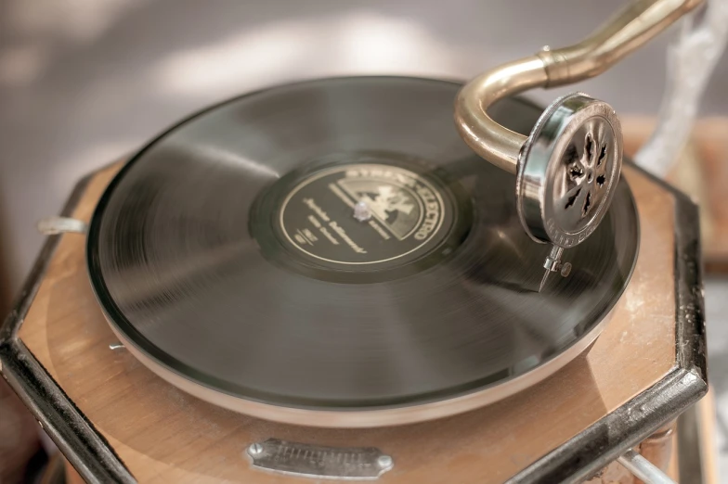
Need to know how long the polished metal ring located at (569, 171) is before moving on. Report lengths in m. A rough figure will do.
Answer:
roughly 0.06 m
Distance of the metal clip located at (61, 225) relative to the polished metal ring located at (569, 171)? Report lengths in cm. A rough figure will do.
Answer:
roughly 24 cm
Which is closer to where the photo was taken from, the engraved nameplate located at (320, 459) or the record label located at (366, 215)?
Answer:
the engraved nameplate
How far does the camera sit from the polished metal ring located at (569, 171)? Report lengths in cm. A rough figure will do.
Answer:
roughly 48 cm
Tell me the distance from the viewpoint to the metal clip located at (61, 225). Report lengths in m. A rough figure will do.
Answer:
roughly 0.58 m
